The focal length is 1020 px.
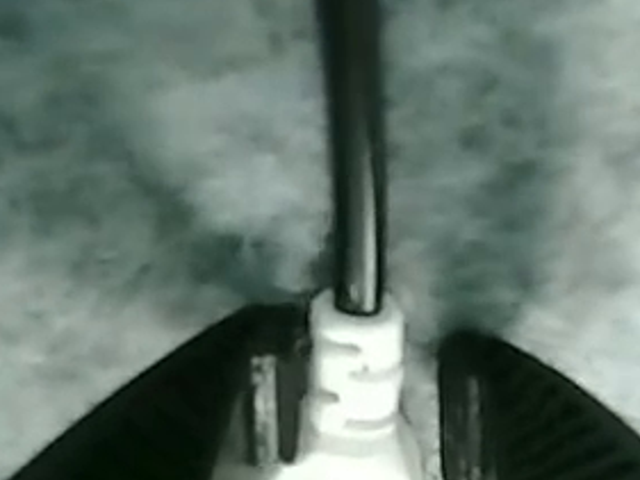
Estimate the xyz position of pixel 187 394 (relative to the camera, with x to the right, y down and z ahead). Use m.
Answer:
(-0.013, 0.016, 0.109)

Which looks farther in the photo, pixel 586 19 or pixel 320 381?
pixel 320 381

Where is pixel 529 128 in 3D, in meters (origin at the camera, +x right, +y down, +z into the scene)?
(0.023, -0.012, 0.109)

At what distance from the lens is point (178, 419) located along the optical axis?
10.5 centimetres

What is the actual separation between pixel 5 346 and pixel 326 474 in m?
0.045

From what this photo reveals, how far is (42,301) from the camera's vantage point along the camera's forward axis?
13.2cm

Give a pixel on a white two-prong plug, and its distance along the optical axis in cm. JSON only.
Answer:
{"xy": [345, 469], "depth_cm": 12.7}

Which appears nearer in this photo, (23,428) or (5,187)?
(5,187)

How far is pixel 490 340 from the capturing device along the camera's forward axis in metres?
0.129

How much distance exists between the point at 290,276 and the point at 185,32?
3.4 centimetres

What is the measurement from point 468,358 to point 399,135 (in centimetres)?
2.9

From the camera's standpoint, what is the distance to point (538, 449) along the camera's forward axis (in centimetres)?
10.2

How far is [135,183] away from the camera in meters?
0.117

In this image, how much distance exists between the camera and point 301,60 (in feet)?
0.341

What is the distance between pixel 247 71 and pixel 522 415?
4.6cm

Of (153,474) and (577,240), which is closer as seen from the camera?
(153,474)

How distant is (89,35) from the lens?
104 mm

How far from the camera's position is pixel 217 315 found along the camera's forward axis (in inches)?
5.18
